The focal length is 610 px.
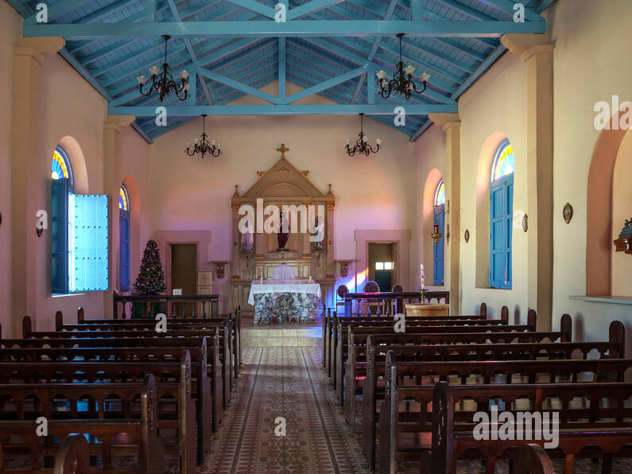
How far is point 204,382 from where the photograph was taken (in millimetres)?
4660

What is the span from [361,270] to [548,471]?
14294 millimetres

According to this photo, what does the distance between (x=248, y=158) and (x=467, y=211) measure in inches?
246

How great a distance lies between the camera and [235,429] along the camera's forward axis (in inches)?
214

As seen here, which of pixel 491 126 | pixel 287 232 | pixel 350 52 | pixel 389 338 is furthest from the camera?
pixel 287 232

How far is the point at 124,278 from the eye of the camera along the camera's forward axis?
13439 millimetres

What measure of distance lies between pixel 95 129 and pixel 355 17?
5.03 m

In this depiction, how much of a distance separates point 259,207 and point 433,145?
14.7ft

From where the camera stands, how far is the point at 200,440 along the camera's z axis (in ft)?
14.4

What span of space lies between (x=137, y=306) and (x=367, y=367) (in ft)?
25.6

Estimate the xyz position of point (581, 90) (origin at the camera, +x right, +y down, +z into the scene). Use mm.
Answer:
(3105, -1715, 7445)

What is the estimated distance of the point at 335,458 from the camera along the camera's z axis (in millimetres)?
4617

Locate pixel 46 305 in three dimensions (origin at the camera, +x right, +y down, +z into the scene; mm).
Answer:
(-3862, 986, 8529)

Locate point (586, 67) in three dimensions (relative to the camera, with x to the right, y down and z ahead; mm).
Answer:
(3102, -1949, 7320)

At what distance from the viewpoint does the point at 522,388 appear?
302 cm

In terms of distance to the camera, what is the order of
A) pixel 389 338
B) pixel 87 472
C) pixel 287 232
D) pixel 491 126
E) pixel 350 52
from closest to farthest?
pixel 87 472 < pixel 389 338 < pixel 491 126 < pixel 350 52 < pixel 287 232

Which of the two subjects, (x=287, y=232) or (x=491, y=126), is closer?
(x=491, y=126)

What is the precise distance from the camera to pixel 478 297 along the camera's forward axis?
11.1 m

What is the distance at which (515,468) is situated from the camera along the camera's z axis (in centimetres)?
165

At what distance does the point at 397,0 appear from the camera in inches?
370

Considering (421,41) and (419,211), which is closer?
(421,41)

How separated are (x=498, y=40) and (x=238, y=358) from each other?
6.11 metres

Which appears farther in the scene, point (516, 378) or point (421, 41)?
point (421, 41)
